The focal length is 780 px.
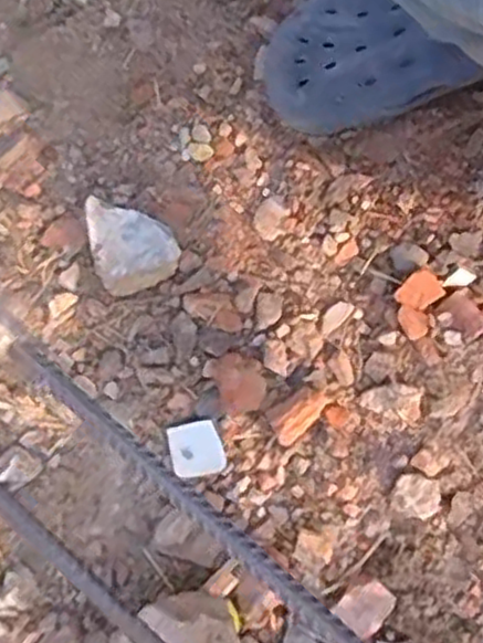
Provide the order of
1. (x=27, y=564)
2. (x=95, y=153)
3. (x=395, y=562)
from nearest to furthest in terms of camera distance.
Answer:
(x=395, y=562) < (x=27, y=564) < (x=95, y=153)

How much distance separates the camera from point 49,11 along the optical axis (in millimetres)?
658

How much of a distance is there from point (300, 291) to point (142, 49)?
245 mm

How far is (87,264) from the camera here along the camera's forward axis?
595 mm

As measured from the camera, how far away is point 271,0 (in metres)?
0.62

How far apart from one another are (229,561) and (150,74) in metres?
0.38

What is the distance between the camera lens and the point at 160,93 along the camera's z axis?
0.62 metres

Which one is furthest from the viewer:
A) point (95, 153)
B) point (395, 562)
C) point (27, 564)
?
point (95, 153)

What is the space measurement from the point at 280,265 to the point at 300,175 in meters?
0.07

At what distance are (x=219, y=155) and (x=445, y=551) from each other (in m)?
0.33

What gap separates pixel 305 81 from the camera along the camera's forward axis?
0.55 metres

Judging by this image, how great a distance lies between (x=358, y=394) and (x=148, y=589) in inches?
7.51

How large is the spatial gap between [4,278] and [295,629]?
1.064 feet

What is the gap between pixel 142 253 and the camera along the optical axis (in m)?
0.57

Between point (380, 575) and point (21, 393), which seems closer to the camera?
point (380, 575)

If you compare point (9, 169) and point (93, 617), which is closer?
point (93, 617)

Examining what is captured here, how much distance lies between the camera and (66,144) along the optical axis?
63.2 cm

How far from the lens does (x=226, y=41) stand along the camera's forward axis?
62.0cm

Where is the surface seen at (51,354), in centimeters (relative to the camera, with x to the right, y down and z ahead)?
(-13.7, 2.2, 57.9)

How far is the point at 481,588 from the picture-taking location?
1.640 feet

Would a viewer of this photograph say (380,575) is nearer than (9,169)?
Yes

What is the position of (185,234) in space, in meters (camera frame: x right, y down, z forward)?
(-0.043, -0.067, 0.597)

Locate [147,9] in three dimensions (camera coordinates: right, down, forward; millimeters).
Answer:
(-79, -263, 639)
